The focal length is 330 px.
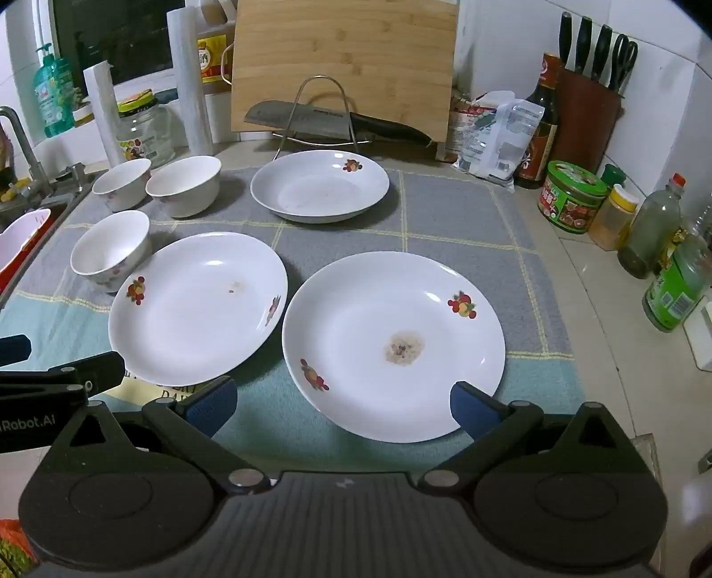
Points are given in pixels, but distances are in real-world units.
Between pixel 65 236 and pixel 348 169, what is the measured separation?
482mm

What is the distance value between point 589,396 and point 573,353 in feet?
0.16

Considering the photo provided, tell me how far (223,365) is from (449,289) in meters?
0.20

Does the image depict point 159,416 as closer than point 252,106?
Yes

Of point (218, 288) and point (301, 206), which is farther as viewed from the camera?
point (301, 206)

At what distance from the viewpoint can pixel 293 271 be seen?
1.106 feet

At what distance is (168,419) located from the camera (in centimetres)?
7.0

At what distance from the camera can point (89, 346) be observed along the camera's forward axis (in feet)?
0.88

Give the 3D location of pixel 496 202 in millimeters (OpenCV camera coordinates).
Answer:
(222, -151, 436)

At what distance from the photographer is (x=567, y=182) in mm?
363

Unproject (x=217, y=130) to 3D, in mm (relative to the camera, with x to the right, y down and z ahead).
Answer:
(-254, -345, 558)

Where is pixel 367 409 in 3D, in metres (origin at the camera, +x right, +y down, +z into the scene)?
(0.015, 0.074, 0.225)

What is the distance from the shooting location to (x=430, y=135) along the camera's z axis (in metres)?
0.46

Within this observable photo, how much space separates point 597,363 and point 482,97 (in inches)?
17.89

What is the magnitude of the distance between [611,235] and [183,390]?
0.57 meters

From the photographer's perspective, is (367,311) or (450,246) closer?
(367,311)

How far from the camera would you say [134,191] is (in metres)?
0.41

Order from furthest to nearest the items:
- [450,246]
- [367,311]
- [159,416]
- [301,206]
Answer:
[301,206] → [450,246] → [367,311] → [159,416]

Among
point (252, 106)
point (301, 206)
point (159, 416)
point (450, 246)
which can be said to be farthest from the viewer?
point (252, 106)

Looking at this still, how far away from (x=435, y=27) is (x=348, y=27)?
0.13 m

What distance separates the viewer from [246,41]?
1.278ft

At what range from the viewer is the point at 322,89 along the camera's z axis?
432mm

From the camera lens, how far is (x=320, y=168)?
0.46m
